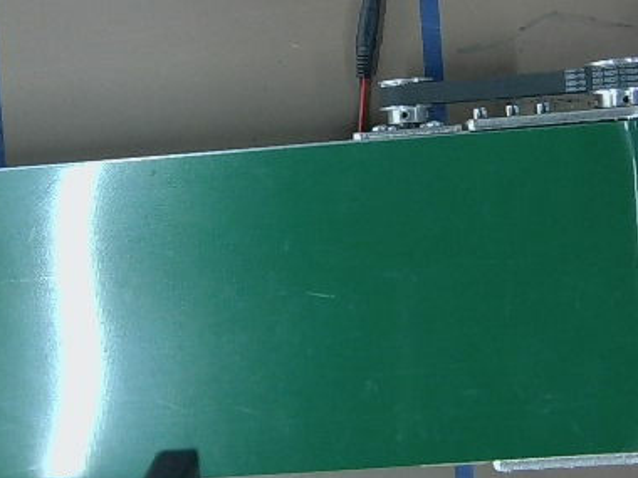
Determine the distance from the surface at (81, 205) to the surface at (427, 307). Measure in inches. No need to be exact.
7 in
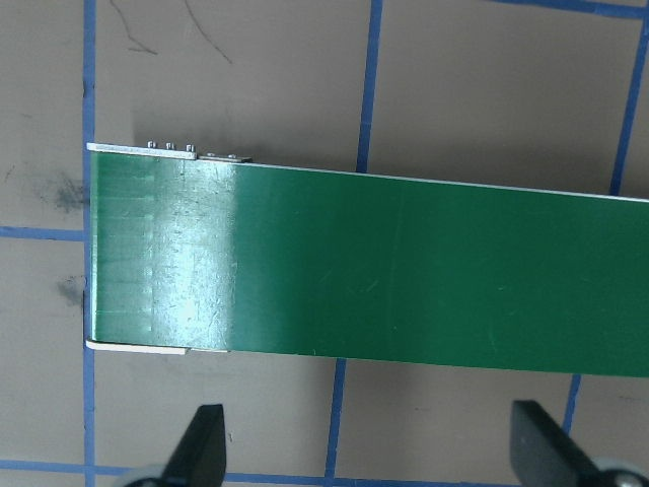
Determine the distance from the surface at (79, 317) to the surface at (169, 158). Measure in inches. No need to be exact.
8 in
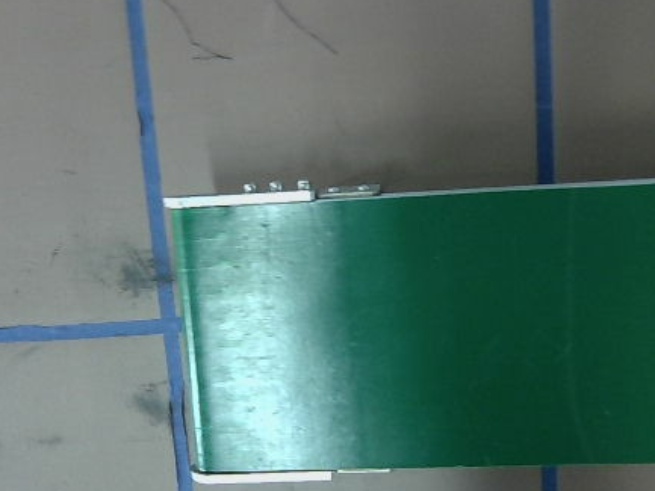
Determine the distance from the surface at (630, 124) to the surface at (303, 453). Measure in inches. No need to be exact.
11 in
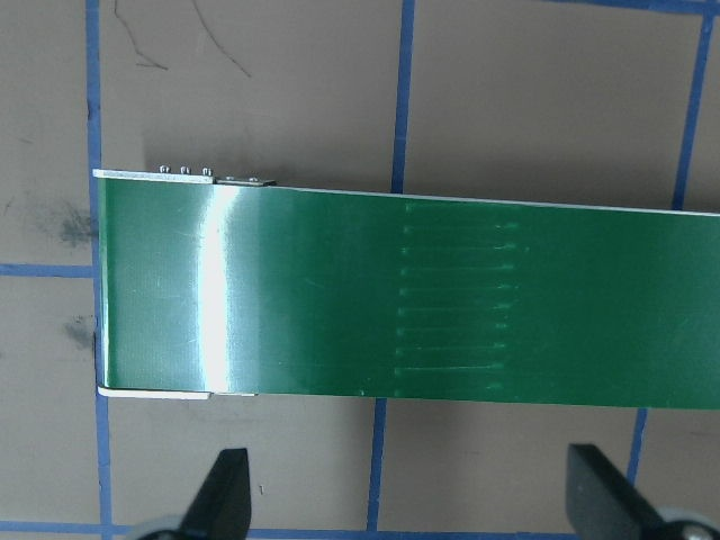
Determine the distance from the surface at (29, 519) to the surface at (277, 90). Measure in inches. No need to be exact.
17 in
